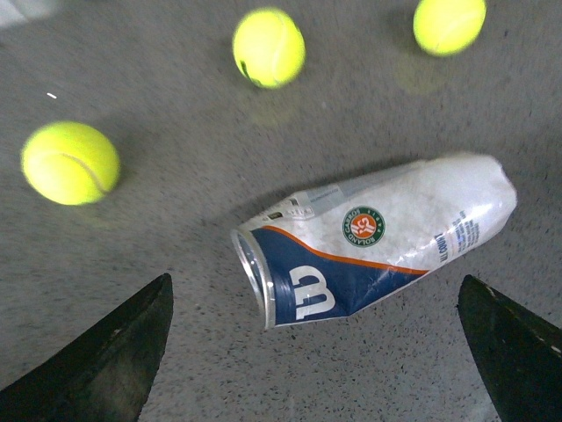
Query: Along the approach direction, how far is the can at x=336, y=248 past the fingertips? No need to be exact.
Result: 12 cm
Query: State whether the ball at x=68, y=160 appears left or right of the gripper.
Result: Left
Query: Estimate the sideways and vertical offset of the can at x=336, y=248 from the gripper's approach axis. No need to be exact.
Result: Right: 3 cm / down: 7 cm
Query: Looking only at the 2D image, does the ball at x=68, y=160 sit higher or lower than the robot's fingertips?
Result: Higher
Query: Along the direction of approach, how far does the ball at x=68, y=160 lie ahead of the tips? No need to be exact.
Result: 17 cm
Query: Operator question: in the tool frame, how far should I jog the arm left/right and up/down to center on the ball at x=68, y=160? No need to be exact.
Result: Left: 17 cm / down: 3 cm
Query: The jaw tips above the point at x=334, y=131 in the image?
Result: No
